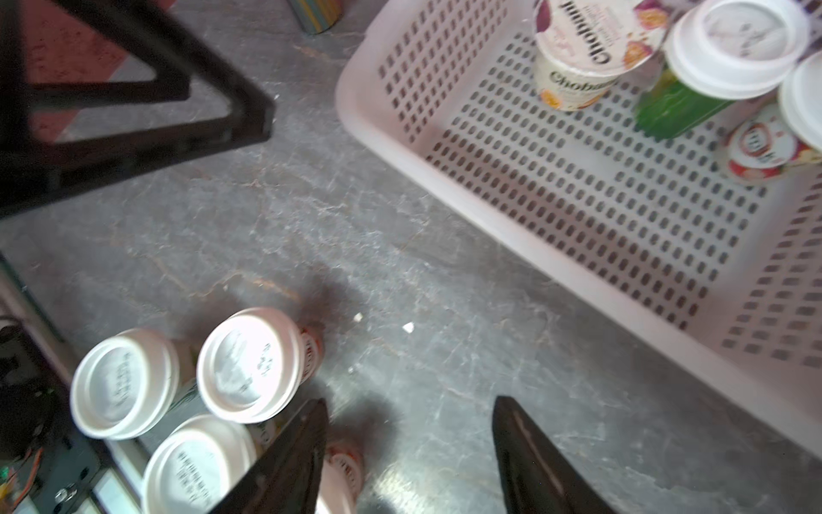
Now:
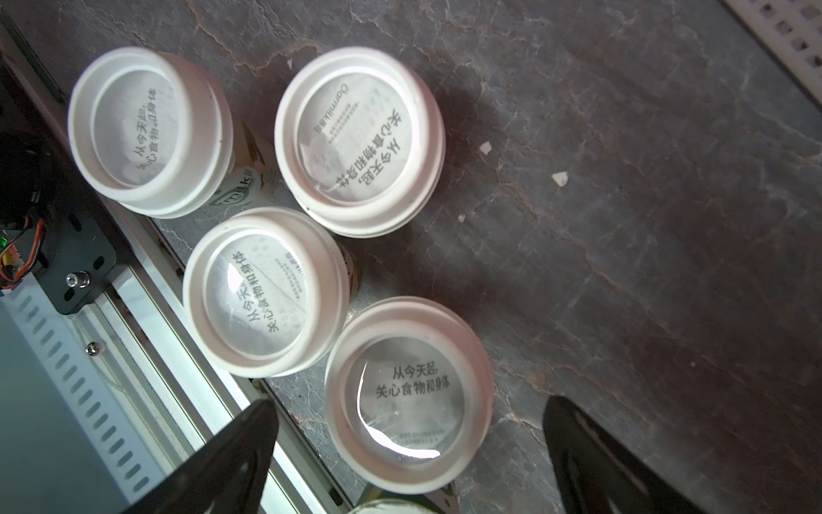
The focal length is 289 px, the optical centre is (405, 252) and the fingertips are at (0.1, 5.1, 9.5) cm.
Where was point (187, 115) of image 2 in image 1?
[146, 367]
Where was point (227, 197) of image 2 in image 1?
[181, 401]
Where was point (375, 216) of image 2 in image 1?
[263, 408]
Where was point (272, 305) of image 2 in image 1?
[207, 484]
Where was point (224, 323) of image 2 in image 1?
[172, 509]
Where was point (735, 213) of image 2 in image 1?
[519, 327]
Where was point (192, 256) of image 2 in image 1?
[150, 463]
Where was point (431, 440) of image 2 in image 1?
out of view
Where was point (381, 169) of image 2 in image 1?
[266, 376]
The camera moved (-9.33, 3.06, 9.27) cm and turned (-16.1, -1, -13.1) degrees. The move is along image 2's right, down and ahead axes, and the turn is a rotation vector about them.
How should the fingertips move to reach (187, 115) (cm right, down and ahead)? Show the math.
Match in image 1: (146, 367)
Lens distortion: small, but non-square pixels can throw off triangulation
Estimated depth ≈ 12.2 cm
Right of the camera ≈ -9.2 cm
Down from the camera ≈ -5.4 cm
From the fingertips = (right, down, depth) - fingertips = (-9.2, -5.4, 12.2) - (0.1, 5.1, 9.5) = (-9.3, -10.5, 2.7) cm
Between the fingers? no
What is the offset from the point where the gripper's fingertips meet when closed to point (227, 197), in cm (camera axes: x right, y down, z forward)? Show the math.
Match in image 1: (181, 401)
Lens distortion: small, but non-square pixels can throw off triangulation
Estimated depth ≈ 16.6 cm
Right of the camera ≈ -10.2 cm
Down from the camera ≈ -2.9 cm
From the fingertips = (right, down, depth) - fingertips = (-10.2, -2.9, 16.6) - (0.1, 5.1, 9.5) = (-10.3, -8.0, 7.1) cm
Between the fingers? no
